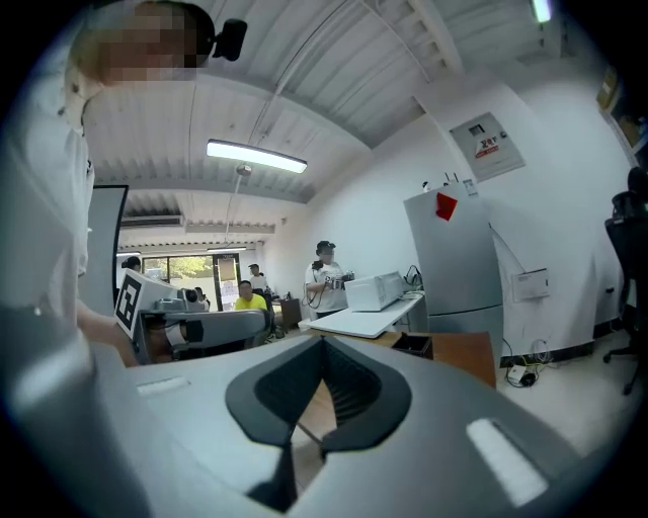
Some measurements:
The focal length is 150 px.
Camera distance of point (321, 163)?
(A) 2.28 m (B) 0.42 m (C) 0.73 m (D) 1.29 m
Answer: (A) 2.28 m
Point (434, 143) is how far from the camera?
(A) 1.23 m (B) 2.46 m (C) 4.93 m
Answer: (A) 1.23 m
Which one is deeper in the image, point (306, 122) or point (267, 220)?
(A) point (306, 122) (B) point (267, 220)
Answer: (B) point (267, 220)
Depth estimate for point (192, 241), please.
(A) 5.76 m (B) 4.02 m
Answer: (B) 4.02 m
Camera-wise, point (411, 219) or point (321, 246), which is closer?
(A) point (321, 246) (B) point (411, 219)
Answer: (B) point (411, 219)
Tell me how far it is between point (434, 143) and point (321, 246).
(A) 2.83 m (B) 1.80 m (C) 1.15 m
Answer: (B) 1.80 m
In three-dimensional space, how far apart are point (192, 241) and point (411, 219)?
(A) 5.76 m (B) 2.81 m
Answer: (A) 5.76 m
